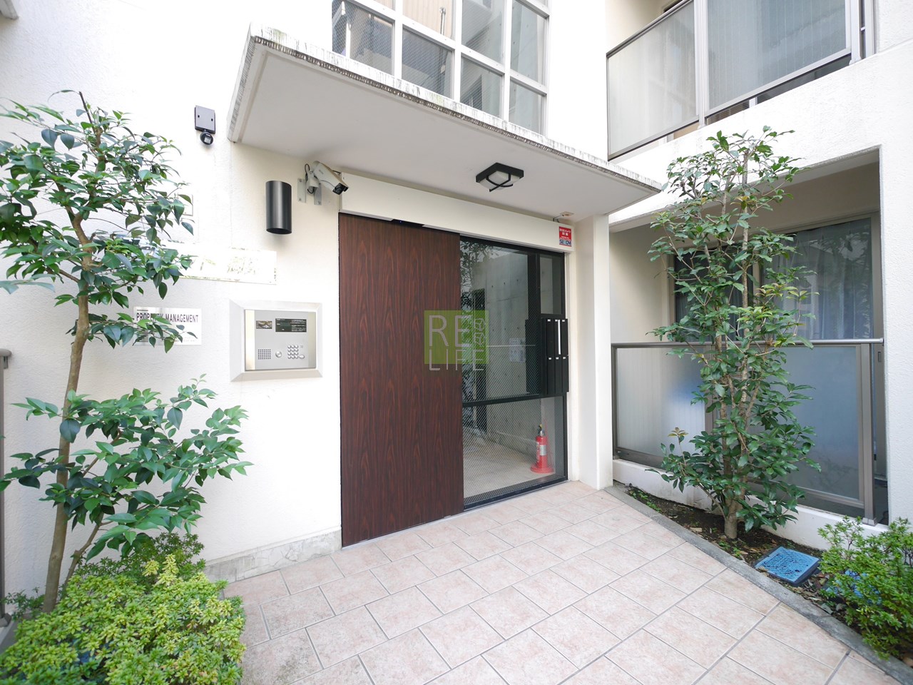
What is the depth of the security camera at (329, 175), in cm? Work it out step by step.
Endpoints: (306, 185), (347, 185)
Physical size ≈ 25.4 cm
Size in pixels = 347 − 306 = 41 px
Focal length ≈ 420 px
Depth = focal length × physical size / size in pixels = 420 × 25.4 / 41 = 260.2 cm
